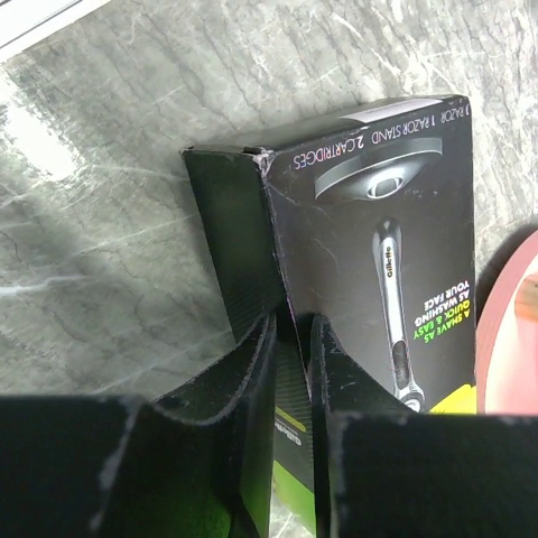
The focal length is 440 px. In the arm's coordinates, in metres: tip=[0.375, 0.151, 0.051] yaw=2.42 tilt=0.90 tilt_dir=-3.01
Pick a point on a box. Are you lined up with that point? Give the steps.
Box: pixel (336, 215)
Going straight down, the gripper lands at: (236, 295)
Gap right in the image ≈ 0.008 m
Gap up in the image ≈ 0.036 m
Image right, in the arm's axes = (cos(yaw), sin(yaw)) = (cos(2.42), sin(2.42)) = (-0.751, 0.661)
Image up, in the arm's axes = (-sin(yaw), cos(yaw)) = (-0.661, -0.751)
Move = gap right × image right + gap up × image up = 0.008 × (-0.751, 0.661) + 0.036 × (-0.661, -0.751) = (-0.030, -0.022) m
Goal = tip + move = (0.375, 0.151) + (-0.030, -0.022) = (0.345, 0.129) m
Length of the move = √((-0.030)² + (-0.022)²) = 0.037 m
Lined up (within 0.02 m)? 0.037 ≥ 0.02, so no
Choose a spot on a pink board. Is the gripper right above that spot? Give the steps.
Pink board: pixel (534, 370)
Going straight down, the gripper lands at: (236, 295)
Gap right in the image ≈ 0.248 m
Gap up in the image ≈ -0.107 m
Image right, in the arm's axes = (cos(yaw), sin(yaw)) = (cos(2.42), sin(2.42)) = (-0.751, 0.661)
Image up, in the arm's axes = (-sin(yaw), cos(yaw)) = (-0.661, -0.751)
Move = gap right × image right + gap up × image up = 0.248 × (-0.751, 0.661) + (-0.107) × (-0.661, -0.751) = (-0.116, 0.244) m
Goal = tip + move = (0.375, 0.151) + (-0.116, 0.244) = (0.259, 0.395) m
Length of the move = √((-0.116)² + 0.244²) = 0.270 m
Lined up (within 0.02 m)? 0.270 ≥ 0.02, so no
